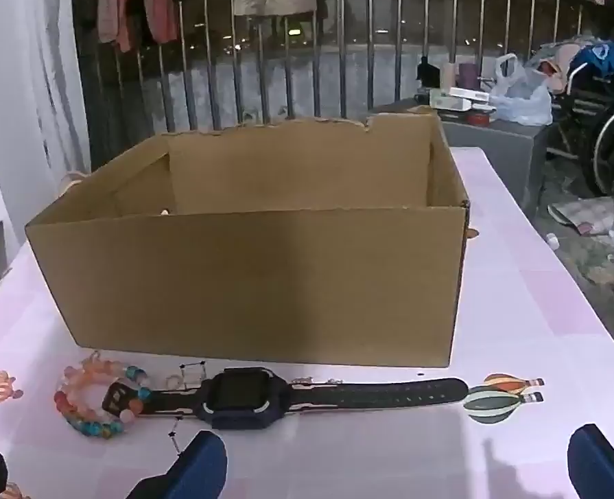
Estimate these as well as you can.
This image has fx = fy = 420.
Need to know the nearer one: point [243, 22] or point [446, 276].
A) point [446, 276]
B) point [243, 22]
A

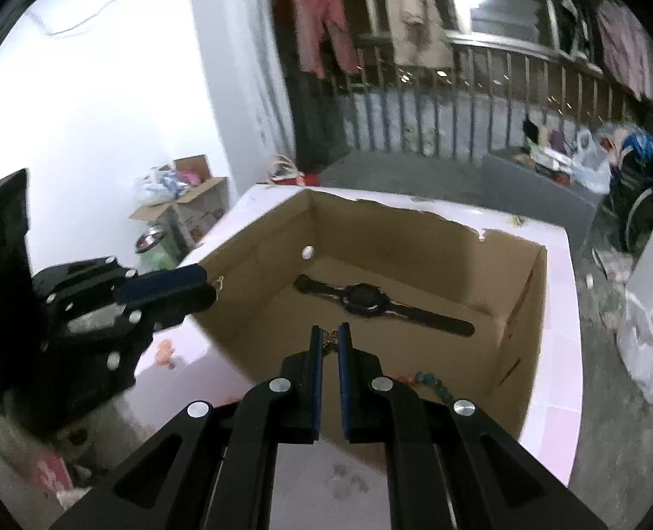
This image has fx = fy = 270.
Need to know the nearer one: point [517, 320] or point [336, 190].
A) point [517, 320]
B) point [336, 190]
A

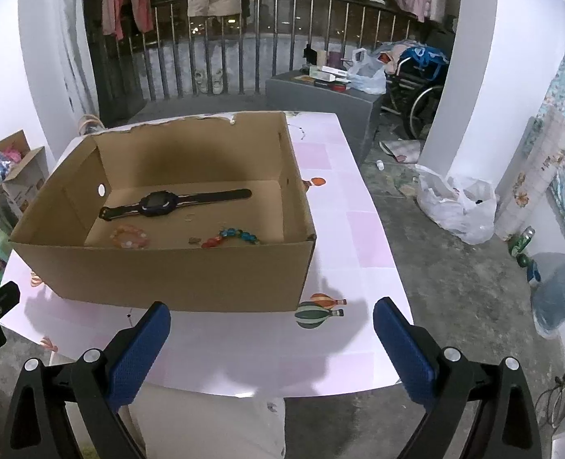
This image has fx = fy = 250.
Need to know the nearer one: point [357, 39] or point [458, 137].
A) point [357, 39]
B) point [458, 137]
B

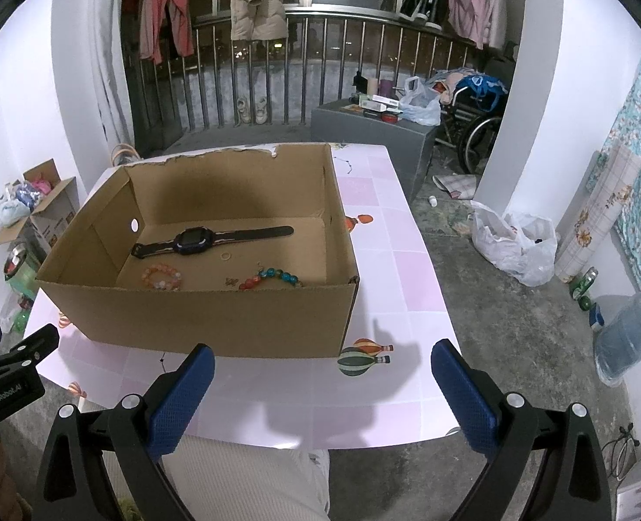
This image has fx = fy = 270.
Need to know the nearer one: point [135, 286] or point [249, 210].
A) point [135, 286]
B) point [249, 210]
A

